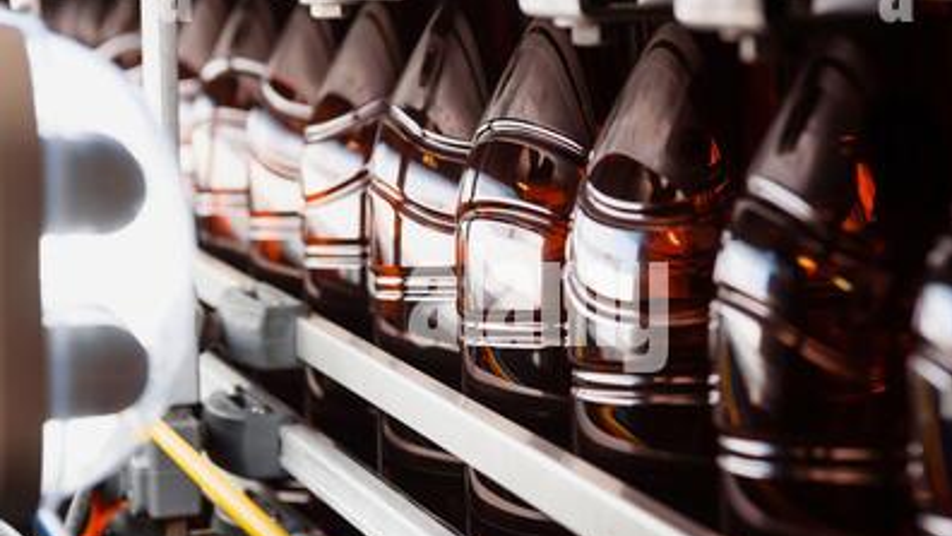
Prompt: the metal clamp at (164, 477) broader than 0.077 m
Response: No.

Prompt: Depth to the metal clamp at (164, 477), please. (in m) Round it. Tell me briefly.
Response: The distance from the camera to the metal clamp at (164, 477) is 1.7 m.

